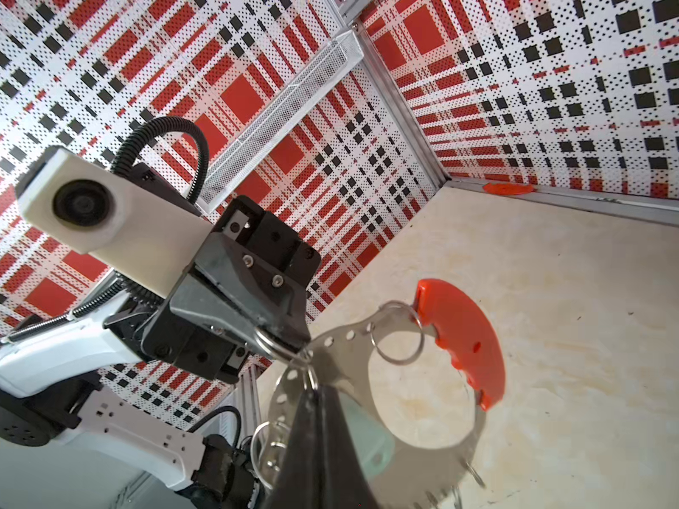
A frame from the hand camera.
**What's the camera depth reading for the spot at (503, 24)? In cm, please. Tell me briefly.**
Seen from the camera, the spot at (503, 24) lies at a depth of 43.4 centimetres.

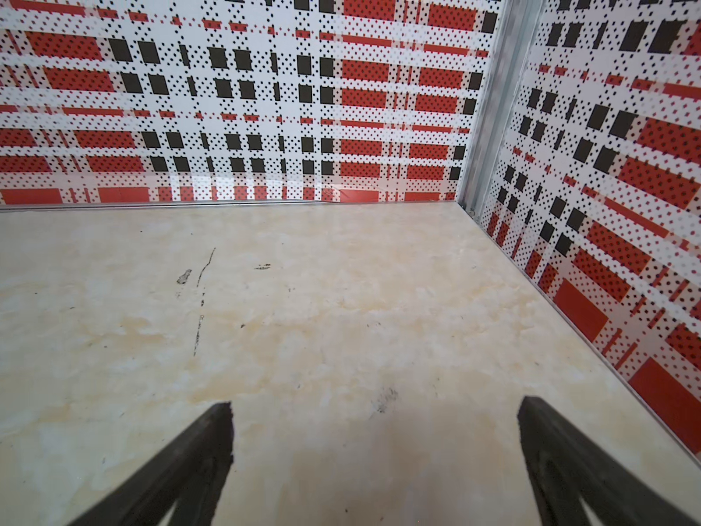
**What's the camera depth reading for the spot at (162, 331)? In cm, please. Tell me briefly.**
Seen from the camera, the spot at (162, 331) lies at a depth of 26.3 centimetres.

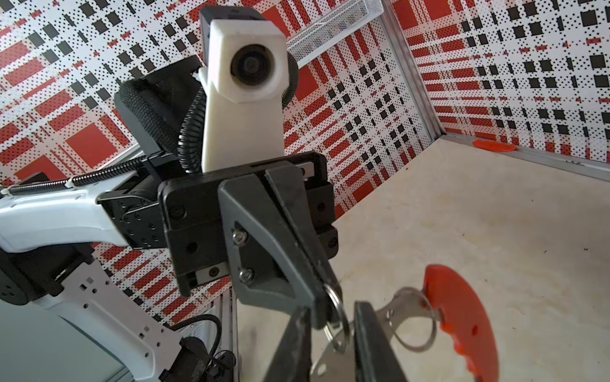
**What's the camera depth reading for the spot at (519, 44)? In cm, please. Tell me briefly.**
Seen from the camera, the spot at (519, 44) lies at a depth of 48.4 centimetres.

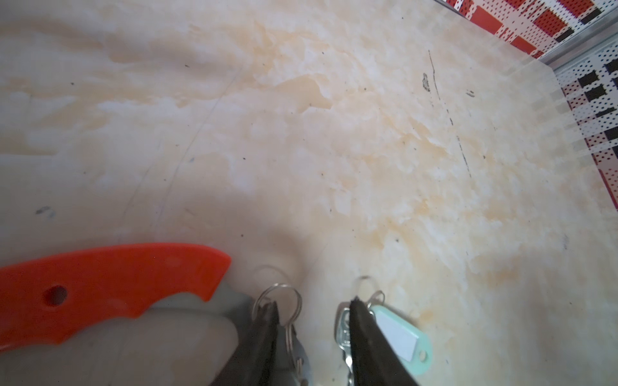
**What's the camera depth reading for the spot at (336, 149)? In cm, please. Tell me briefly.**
Seen from the camera, the spot at (336, 149) lies at a depth of 15.6 centimetres.

